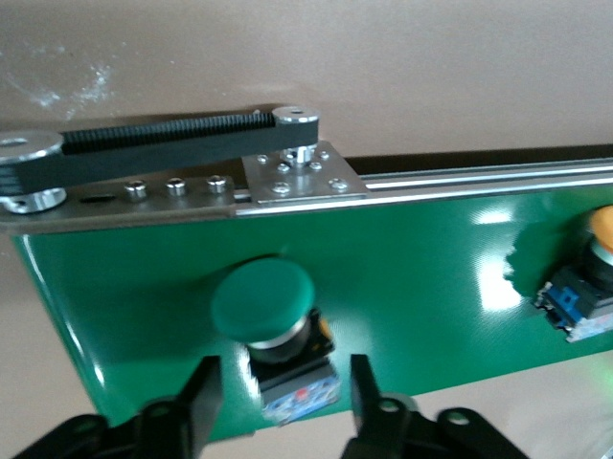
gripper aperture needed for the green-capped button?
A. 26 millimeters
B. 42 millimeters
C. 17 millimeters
B
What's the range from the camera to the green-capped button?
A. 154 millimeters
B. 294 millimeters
A
